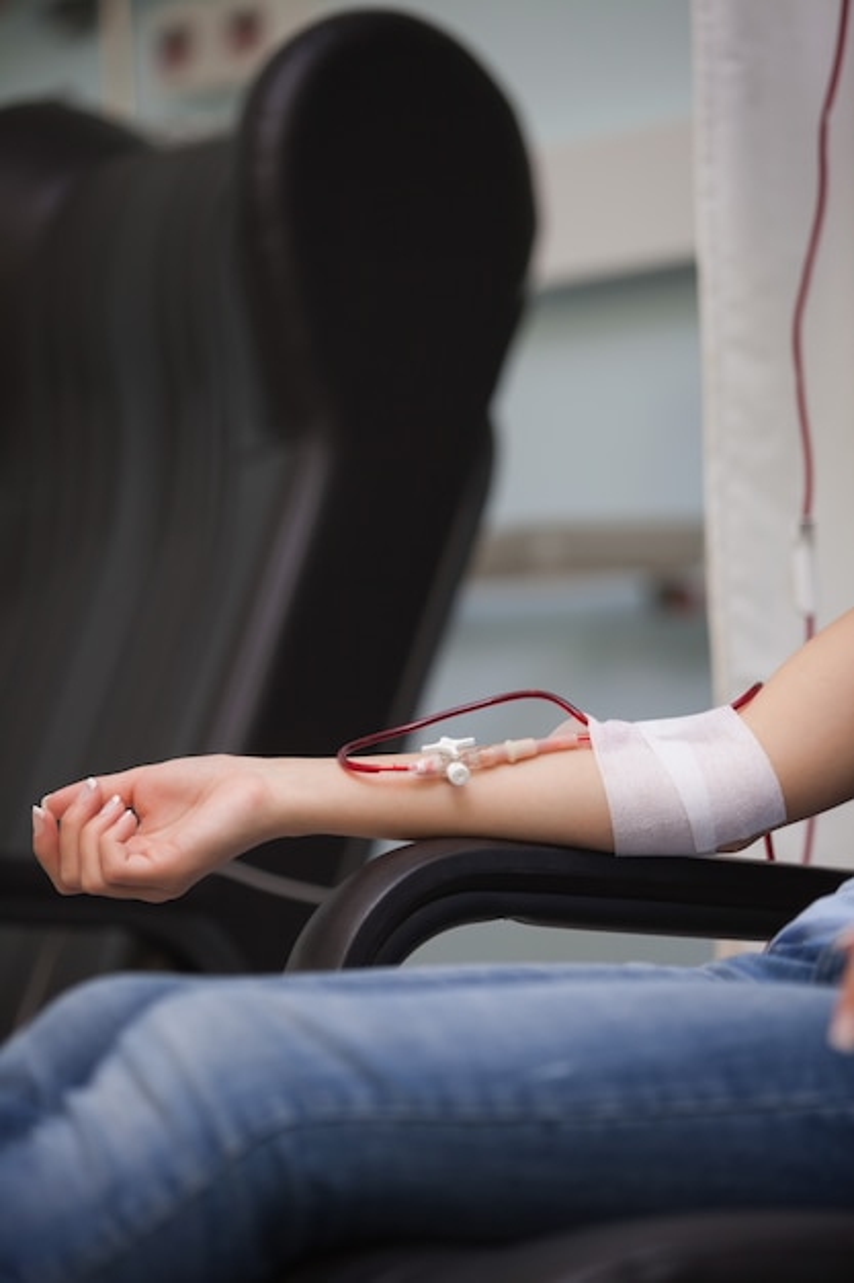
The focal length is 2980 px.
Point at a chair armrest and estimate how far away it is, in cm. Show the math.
Pixel: (547, 896)
Edges: (310, 921), (846, 876)
Size in the image = sqrt((846 - 310)^2 + (921 - 876)^2) = 538 px
Physical size ≈ 28.7 cm
Depth = focal length * physical size / size in the image = 2980 * 28.7 / 538 = 159.0 cm
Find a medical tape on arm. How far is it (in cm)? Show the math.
Pixel: (687, 783)
Edges: (601, 771), (783, 798)
Size in the image = sqrt((783 - 601)^2 + (798 - 771)^2) = 184 px
Physical size ≈ 10.1 cm
Depth = focal length * physical size / size in the image = 2980 * 10.1 / 184 = 163.6 cm
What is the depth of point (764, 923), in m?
1.664
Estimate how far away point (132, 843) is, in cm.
157.4
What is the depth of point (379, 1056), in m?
1.271
